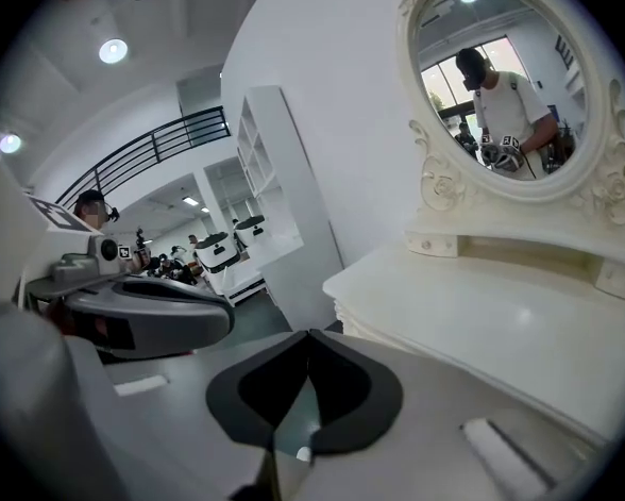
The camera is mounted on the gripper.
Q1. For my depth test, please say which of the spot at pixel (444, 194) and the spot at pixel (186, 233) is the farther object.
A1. The spot at pixel (186, 233) sits farther back.

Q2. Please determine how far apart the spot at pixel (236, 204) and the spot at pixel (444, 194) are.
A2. Close to 402.0 centimeters.

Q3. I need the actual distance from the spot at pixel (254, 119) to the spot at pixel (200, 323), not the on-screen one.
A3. About 117.6 centimeters, straight-line.

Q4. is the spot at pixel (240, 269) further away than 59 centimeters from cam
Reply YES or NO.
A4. YES

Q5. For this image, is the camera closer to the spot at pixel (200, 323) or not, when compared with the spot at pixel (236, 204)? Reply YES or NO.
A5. YES

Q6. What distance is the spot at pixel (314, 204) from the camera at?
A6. Its depth is about 107.7 centimeters.

